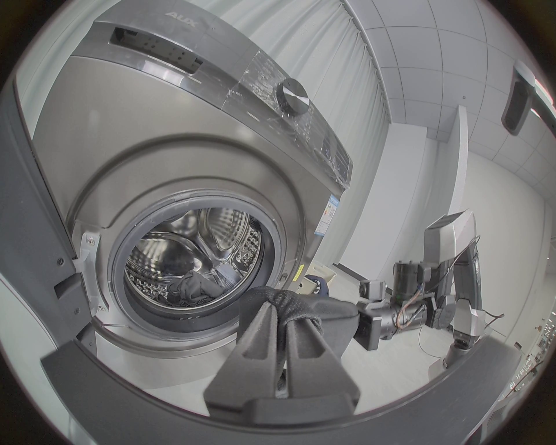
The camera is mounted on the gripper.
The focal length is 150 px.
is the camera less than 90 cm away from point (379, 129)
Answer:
Nope.
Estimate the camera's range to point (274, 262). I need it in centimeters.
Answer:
It's 32.9 cm away.
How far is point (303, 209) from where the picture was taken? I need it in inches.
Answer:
It's roughly 12.6 in from the lens.
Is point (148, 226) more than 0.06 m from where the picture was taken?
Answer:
Yep.
